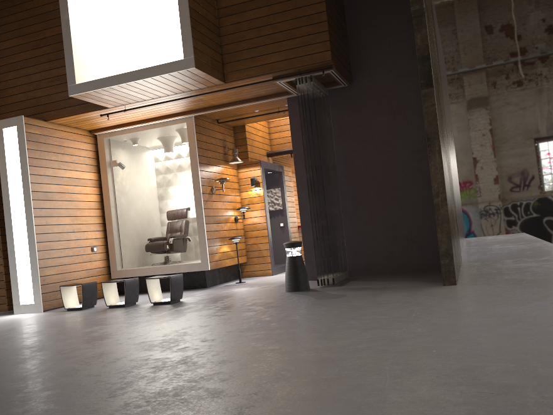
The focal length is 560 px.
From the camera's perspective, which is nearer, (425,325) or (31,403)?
(31,403)

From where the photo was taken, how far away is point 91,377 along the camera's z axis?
3.68 meters

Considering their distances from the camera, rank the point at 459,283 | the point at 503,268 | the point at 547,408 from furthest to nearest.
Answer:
the point at 503,268, the point at 459,283, the point at 547,408

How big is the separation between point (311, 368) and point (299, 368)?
0.08 metres

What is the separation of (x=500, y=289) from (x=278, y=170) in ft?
22.8

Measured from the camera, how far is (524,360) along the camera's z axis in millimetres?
2960

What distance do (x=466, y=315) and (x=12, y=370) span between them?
11.7 ft

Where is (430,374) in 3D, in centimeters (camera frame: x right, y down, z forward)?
(80, 87, 288)

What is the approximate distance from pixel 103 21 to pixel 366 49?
4.10m

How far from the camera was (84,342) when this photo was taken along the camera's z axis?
5164 millimetres

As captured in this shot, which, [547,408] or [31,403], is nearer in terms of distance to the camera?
[547,408]

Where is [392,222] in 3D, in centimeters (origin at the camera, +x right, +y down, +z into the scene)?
(181, 23, 866)

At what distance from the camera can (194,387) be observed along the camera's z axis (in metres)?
3.14

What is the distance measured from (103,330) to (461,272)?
4866 millimetres

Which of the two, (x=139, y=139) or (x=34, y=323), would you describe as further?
(x=139, y=139)

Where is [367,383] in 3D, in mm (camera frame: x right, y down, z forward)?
(471, 908, 2842)

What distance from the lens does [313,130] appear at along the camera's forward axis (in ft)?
26.1

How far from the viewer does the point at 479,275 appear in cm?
716

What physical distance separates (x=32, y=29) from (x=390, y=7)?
19.1ft

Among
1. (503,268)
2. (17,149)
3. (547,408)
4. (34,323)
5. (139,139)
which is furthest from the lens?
(139,139)

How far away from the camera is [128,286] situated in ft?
26.4

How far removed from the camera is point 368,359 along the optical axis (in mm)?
3342

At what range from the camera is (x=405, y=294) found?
6.12 meters
